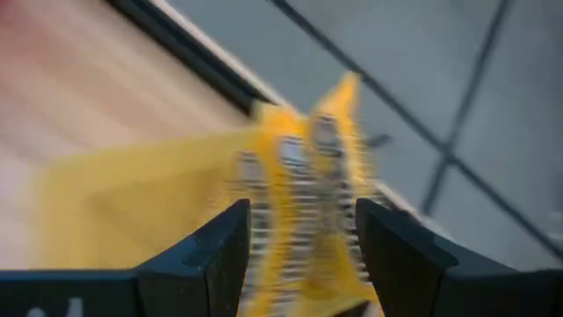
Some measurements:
Query: Measured only along the gripper's pointing direction, how far away from the fingertips is the yellow packet at (303, 190), in inches? Just the number.
Result: 1.7
Query: Is the gripper lined up with the yellow packet at (303, 190) to within 1 in?
Result: Yes.
